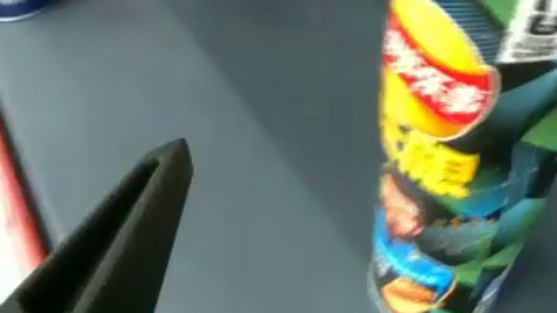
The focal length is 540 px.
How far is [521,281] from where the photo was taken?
10.75 inches

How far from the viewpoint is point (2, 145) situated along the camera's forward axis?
1.216 feet

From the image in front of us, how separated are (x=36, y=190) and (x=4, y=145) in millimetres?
54

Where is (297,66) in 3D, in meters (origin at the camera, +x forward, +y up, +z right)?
(0.401, 0.066, 0.015)

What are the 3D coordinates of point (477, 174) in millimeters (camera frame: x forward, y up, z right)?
(165, -6, 64)

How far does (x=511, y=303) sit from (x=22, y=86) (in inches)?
13.83

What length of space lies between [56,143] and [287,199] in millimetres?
154

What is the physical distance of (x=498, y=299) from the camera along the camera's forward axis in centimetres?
26.8

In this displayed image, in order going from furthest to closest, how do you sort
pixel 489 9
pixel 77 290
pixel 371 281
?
pixel 371 281
pixel 489 9
pixel 77 290

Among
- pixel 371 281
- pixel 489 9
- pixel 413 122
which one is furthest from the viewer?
pixel 371 281

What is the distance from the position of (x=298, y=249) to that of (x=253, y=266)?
0.086ft

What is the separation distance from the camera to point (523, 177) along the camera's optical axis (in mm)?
167

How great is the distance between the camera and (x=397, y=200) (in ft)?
0.653

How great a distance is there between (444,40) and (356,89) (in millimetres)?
246

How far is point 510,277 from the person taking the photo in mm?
275

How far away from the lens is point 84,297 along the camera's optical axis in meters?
0.084

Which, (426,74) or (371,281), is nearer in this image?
(426,74)

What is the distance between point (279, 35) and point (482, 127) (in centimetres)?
29.8

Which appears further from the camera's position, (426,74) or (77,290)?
(426,74)

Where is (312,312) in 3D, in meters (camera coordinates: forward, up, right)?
(0.272, -0.080, 0.018)

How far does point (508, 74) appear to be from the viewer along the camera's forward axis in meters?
0.134

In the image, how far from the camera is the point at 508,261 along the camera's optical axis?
8.49 inches
